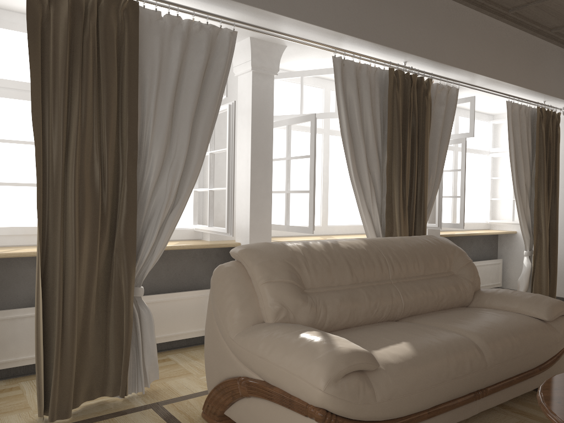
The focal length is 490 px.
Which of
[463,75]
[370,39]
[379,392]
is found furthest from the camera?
[463,75]

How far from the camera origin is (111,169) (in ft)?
8.57

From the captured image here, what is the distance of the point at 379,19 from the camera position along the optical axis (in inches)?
143

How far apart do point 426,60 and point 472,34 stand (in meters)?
0.69

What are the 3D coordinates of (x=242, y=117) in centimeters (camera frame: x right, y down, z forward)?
(-30, -71, 372)

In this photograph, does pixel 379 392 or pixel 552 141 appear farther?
pixel 552 141

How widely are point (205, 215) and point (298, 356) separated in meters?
2.16

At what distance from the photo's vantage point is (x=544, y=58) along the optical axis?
5.12m

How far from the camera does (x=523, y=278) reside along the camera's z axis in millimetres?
5365

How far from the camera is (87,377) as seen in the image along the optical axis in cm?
261

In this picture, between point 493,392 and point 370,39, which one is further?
point 370,39

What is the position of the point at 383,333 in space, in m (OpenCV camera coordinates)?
(0.50, 0.60, 2.41)

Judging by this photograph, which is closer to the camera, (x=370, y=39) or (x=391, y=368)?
(x=391, y=368)

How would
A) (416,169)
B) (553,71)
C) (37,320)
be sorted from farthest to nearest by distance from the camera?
(553,71) → (416,169) → (37,320)

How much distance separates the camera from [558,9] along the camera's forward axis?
4.42 metres

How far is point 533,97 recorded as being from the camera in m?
5.32

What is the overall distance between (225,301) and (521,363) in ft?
5.22

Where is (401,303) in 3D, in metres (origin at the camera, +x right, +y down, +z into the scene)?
(0.69, 0.53, 2.80)

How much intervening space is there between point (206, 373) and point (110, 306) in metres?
0.67

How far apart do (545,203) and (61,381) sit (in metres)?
4.94

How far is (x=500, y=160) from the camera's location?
6.31m

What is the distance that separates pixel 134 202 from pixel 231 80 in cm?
165

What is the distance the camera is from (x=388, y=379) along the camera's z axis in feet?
6.53
